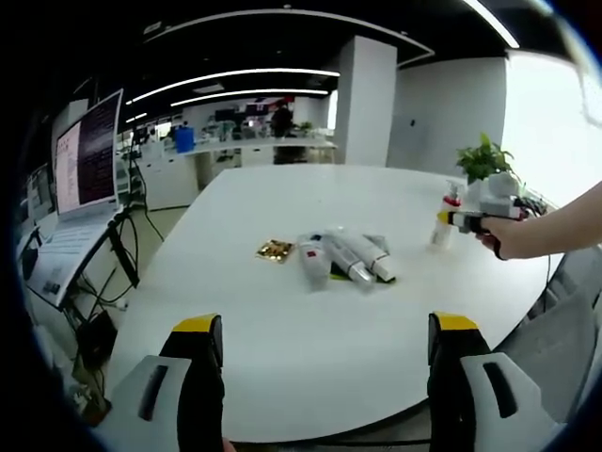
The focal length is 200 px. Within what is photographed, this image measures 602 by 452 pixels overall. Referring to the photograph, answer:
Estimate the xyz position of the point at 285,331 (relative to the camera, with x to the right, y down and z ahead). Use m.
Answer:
(-0.047, 0.132, 0.236)

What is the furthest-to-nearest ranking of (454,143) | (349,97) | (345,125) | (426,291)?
1. (345,125)
2. (349,97)
3. (454,143)
4. (426,291)

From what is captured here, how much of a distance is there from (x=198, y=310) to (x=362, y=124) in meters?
2.895

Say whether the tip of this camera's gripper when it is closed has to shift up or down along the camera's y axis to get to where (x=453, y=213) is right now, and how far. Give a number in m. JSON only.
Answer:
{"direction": "up", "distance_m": 0.087}

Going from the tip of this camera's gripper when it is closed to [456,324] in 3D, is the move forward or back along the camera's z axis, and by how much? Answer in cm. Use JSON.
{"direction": "back", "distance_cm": 4.7}

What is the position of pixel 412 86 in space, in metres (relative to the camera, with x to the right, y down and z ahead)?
(1.570, -2.492, 2.467)

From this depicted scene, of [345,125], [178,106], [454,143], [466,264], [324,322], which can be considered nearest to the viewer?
[324,322]

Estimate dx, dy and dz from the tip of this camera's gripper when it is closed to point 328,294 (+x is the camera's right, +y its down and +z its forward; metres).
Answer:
(0.015, 0.047, 0.177)

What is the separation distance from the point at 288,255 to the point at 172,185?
257.7 cm

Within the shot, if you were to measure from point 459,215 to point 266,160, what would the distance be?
227.8 cm

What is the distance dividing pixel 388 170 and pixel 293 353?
1.216 metres

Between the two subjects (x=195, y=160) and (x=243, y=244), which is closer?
(x=243, y=244)

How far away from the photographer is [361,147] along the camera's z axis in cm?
269.2

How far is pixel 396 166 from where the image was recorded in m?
3.323

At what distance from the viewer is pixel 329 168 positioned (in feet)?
3.565

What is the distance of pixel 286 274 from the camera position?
1.100 ft

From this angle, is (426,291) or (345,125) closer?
(426,291)

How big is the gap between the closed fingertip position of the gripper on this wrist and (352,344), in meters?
0.145

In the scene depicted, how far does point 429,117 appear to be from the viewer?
2328mm

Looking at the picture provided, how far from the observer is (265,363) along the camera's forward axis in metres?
0.192

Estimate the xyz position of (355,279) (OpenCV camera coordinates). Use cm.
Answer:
(5.6, 7.8, 31.9)

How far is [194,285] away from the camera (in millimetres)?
283

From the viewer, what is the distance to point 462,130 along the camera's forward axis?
1.854 meters

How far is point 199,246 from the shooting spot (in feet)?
1.256

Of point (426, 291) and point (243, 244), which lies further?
point (243, 244)

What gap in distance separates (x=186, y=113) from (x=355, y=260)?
21.413 feet

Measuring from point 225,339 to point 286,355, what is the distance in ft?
0.277
